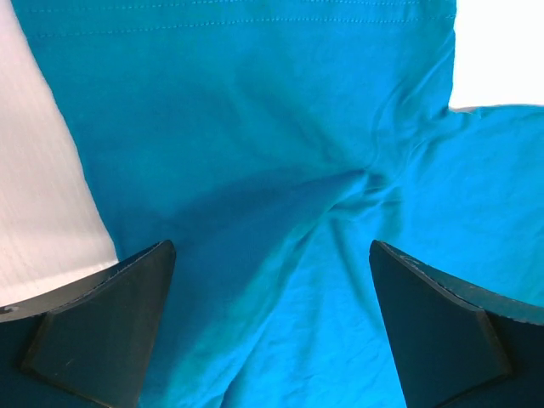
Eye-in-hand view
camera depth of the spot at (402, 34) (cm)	15.7
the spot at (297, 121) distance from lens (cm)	15.8
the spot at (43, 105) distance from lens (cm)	12.2
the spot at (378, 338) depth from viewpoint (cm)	23.0
